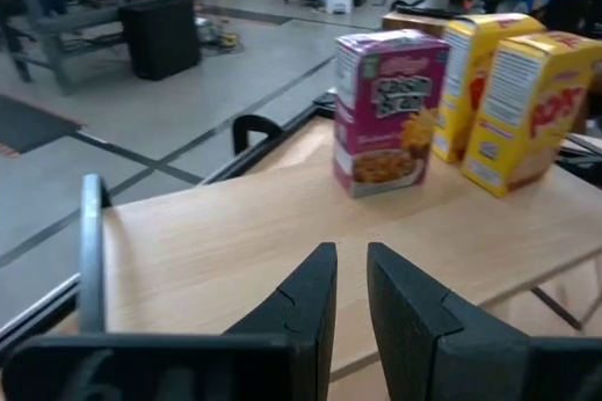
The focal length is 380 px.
Physically, the magenta Raisin Bran box at (392, 63) is about 12 cm in length.
Physically, the yellow cereal box at (544, 60) is about 13 cm in length.
A gripper closing on the magenta Raisin Bran box at (392, 63) needs an opening of about 8 cm.
From where the picture was taken, the magenta Raisin Bran box at (392, 63) is about 26 cm away.
The segment joining the yellow cereal box at (544, 60) and the magenta Raisin Bran box at (392, 63) has a length of 10 cm.
